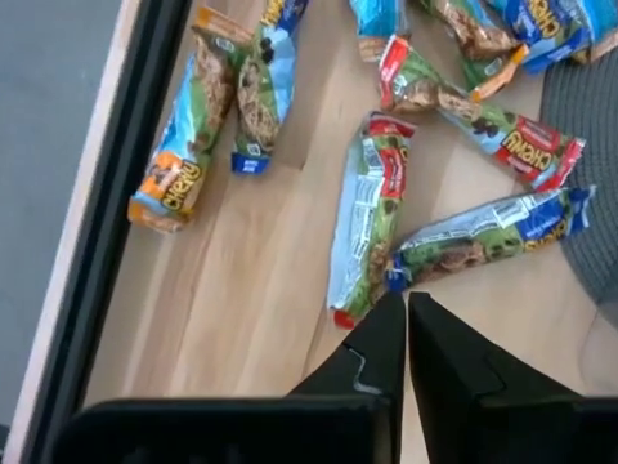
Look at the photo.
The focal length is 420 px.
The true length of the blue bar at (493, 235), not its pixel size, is 12.9 cm.
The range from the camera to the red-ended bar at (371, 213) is 24.7 cm.
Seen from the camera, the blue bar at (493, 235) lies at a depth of 25.0 cm.
